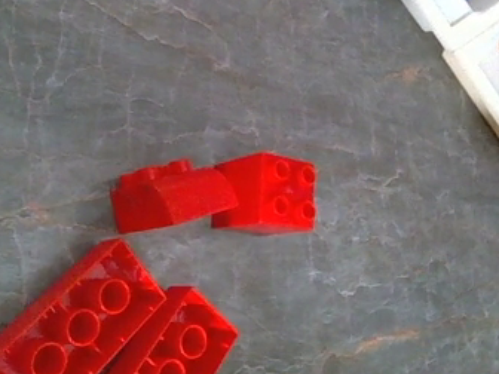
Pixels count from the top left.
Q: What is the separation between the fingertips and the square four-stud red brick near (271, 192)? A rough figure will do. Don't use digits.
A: Seventeen centimetres.
